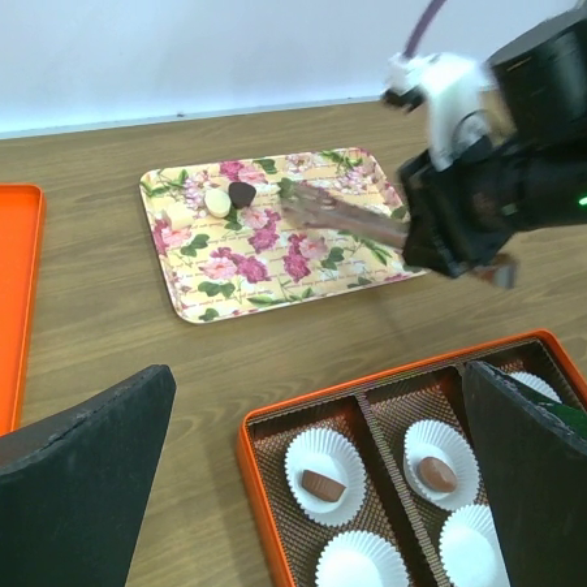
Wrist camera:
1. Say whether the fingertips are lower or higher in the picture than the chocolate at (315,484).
Higher
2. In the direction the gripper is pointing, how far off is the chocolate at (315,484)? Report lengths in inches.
3.0 in
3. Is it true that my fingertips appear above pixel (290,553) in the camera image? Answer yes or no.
Yes
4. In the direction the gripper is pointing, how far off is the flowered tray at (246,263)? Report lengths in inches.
12.0 in
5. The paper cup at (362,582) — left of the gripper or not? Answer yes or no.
No
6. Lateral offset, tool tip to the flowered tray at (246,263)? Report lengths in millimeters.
Left: 77 mm
